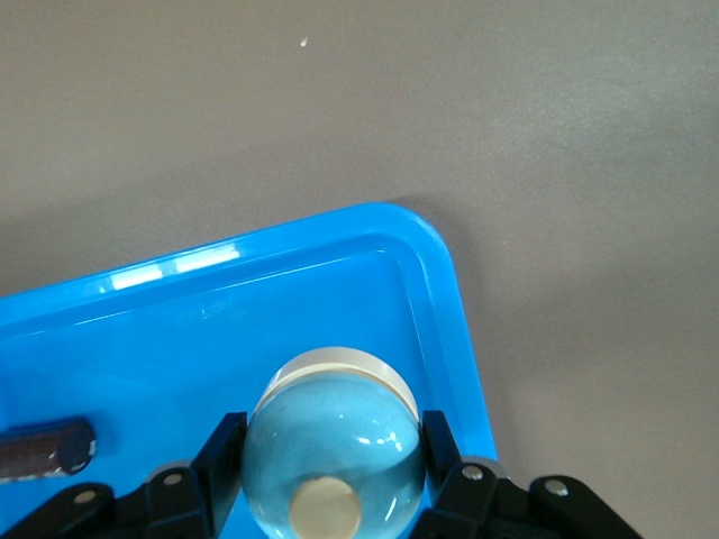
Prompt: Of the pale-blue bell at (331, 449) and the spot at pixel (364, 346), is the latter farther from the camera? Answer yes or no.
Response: yes

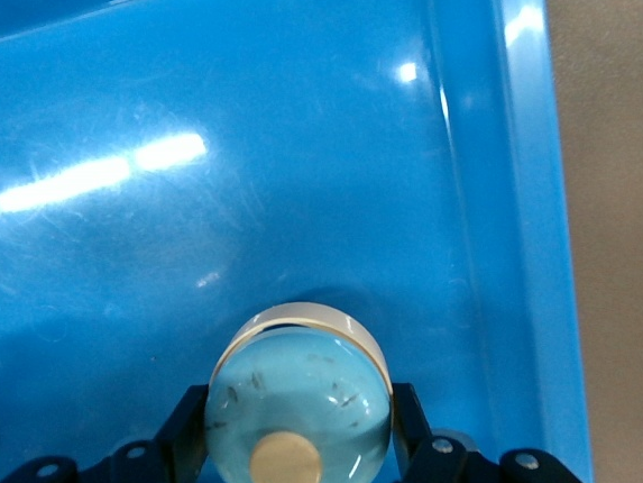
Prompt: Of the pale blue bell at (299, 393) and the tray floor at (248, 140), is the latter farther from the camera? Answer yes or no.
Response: yes

